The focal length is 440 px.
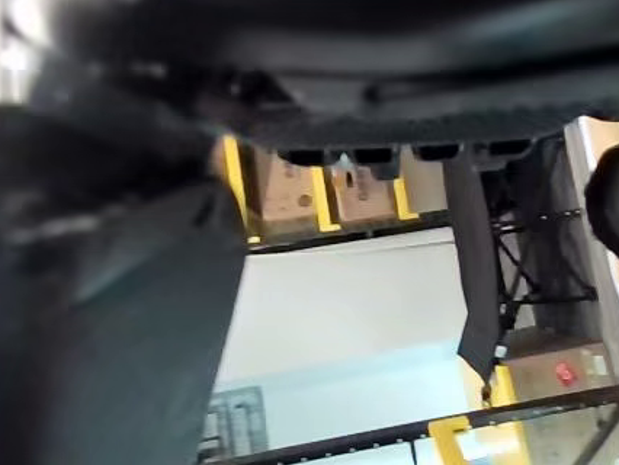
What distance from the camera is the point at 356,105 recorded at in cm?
6.2

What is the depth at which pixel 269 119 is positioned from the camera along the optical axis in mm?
65

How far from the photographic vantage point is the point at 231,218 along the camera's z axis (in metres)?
0.07

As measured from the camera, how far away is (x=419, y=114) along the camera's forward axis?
64 mm

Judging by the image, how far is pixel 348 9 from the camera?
4.7 cm

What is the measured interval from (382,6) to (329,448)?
1243 mm

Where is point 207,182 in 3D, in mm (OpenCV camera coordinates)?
(-15, -7, 69)

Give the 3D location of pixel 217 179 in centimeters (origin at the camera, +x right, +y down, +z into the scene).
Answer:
(-1.4, -0.8, 7.1)

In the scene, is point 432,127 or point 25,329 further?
point 432,127

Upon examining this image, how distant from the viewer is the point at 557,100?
0.195 feet

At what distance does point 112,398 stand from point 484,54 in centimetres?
6.2

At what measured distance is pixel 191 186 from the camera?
66 mm

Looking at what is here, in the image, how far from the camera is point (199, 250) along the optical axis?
0.07m

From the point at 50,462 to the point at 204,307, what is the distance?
0.085ft

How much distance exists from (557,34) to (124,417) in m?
0.07

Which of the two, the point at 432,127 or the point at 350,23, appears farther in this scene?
the point at 432,127

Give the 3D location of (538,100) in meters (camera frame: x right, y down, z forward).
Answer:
(0.032, -0.019, 0.060)

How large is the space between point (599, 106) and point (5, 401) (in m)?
0.08

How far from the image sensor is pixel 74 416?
0.05 metres

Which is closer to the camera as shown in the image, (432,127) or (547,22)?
(547,22)
